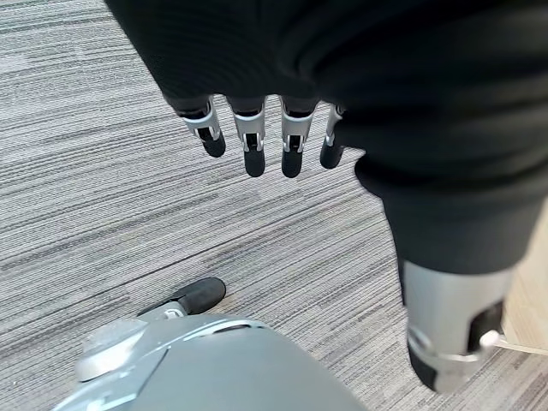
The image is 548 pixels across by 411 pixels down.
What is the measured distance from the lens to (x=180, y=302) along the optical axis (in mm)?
502

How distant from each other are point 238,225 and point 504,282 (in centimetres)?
55.8

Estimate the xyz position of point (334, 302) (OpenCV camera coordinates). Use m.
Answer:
(0.131, 0.201, 0.656)

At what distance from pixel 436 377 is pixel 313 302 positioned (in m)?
0.573

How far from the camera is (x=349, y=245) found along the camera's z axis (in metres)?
0.707

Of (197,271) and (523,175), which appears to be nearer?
(523,175)

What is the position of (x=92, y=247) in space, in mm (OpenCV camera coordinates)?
(-353, 50, 503)

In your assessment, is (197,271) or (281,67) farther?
(197,271)

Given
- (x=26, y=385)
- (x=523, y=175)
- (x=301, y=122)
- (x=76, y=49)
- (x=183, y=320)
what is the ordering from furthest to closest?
(x=76, y=49)
(x=26, y=385)
(x=183, y=320)
(x=301, y=122)
(x=523, y=175)

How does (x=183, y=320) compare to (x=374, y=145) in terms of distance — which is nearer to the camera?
(x=374, y=145)

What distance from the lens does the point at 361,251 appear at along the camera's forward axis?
71.9cm

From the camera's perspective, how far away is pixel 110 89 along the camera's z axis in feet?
1.831

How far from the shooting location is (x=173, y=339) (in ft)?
0.563

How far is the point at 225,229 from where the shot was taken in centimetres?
58.9

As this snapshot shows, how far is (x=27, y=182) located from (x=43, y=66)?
0.238 metres

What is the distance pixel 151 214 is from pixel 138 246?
6.8 centimetres

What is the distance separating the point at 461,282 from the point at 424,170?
0.030 metres

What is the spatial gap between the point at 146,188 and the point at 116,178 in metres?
0.057

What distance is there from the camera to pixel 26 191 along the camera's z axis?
48.3 centimetres

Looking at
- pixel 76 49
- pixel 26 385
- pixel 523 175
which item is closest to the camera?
pixel 523 175

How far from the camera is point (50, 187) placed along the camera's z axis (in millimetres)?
495

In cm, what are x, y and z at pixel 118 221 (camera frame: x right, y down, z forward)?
(-31.7, 0.1, 52.3)

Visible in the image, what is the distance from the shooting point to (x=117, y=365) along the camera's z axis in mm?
207
